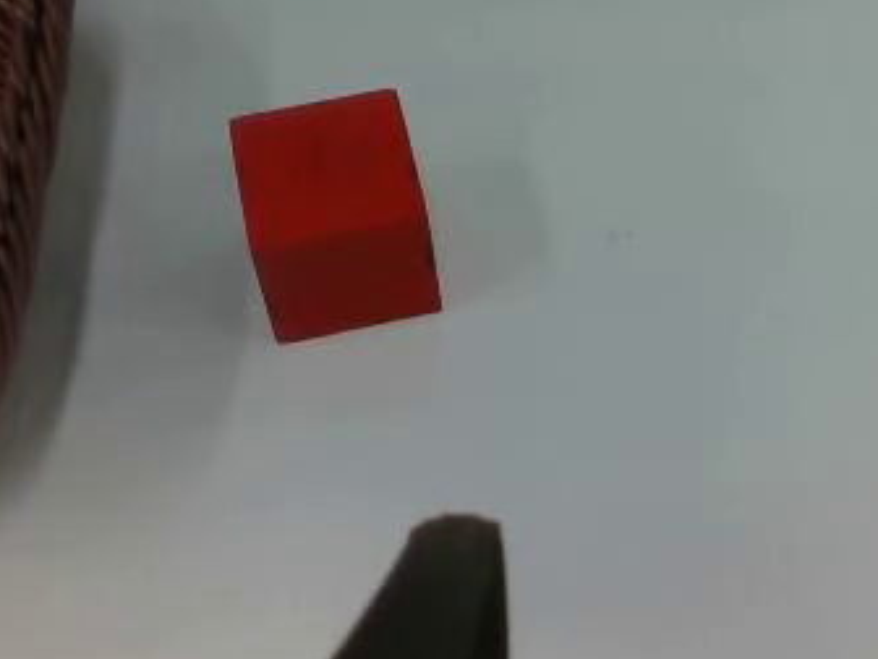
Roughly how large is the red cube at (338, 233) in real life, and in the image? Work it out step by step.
Physical size ≈ 6.5 cm
Edge pixels: (313, 104), (357, 325)
Apparent size = √((357 − 313)² + (325 − 104)²) = 225 px
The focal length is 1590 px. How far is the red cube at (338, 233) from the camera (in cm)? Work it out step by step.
Depth = focal length × physical size / apparent size = 1590 × 6.5 / 225 = 45.9 cm
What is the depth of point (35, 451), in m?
0.442
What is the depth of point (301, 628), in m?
0.407
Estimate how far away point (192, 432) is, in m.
0.445
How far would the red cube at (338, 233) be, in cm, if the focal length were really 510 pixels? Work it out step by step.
Depth = focal length × physical size / apparent size = 510 × 6.5 / 225 = 14.7 cm
